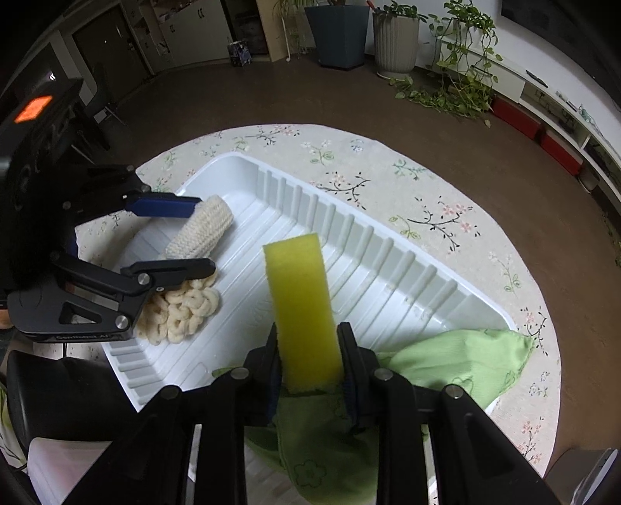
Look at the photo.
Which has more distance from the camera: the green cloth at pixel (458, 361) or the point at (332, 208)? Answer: The point at (332, 208)
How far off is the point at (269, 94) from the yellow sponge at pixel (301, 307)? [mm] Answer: Approx. 1573 mm
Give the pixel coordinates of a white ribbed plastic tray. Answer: (388, 264)
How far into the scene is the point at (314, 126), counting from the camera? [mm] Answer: Approx. 228 mm
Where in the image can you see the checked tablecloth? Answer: No checked tablecloth in view, so I can't say.
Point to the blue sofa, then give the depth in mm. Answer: I don't see a blue sofa.
